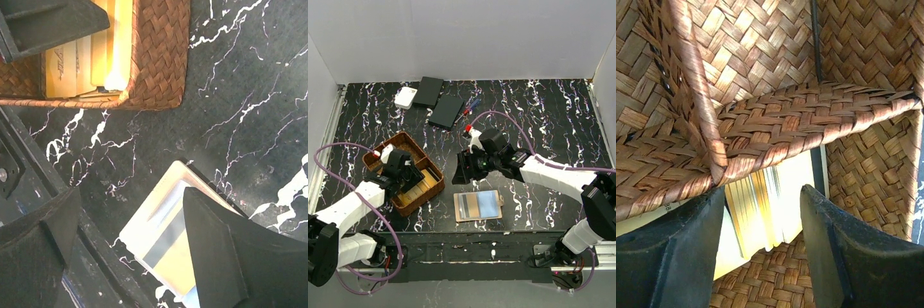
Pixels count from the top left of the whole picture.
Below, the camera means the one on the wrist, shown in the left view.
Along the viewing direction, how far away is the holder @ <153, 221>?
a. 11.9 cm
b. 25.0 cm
b
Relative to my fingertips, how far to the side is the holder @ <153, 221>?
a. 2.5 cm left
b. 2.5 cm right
b
